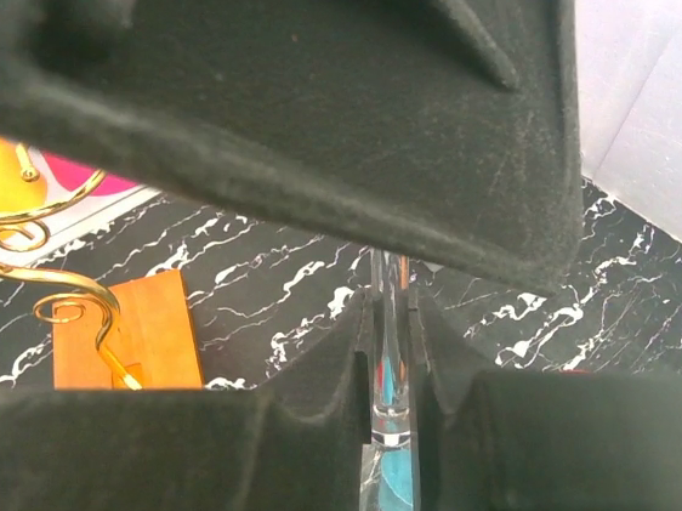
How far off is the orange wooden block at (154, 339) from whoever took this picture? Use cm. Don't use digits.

forty-nine centimetres

